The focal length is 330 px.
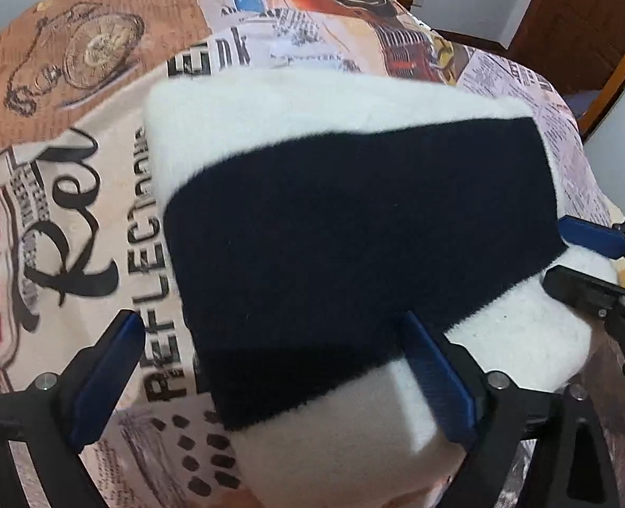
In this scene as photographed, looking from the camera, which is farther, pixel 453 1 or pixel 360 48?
pixel 453 1

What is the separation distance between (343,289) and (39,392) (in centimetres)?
10.2

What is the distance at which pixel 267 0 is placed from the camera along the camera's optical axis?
400mm

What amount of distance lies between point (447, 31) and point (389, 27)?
5.949 feet

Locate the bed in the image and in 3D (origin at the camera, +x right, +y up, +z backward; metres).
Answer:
[57, 179], at (-0.215, 0.060, -0.209)

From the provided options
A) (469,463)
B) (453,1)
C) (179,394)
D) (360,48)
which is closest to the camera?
(469,463)

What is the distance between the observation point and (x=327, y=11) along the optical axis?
40.9 cm

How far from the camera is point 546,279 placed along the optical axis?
5.31 inches

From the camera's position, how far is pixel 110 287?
16.6 centimetres

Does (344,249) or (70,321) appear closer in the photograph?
(344,249)

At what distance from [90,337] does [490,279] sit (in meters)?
0.207

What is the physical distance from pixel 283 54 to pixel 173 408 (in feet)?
1.010

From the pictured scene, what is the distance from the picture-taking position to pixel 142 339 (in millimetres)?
105

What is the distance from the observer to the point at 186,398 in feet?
0.475

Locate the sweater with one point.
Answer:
(323, 221)

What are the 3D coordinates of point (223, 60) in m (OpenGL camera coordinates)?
(-0.082, 0.185, -0.263)

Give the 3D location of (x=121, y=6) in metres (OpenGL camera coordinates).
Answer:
(-0.275, 0.367, -0.315)

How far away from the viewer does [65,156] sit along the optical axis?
0.210 metres

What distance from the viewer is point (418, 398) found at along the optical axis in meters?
0.104
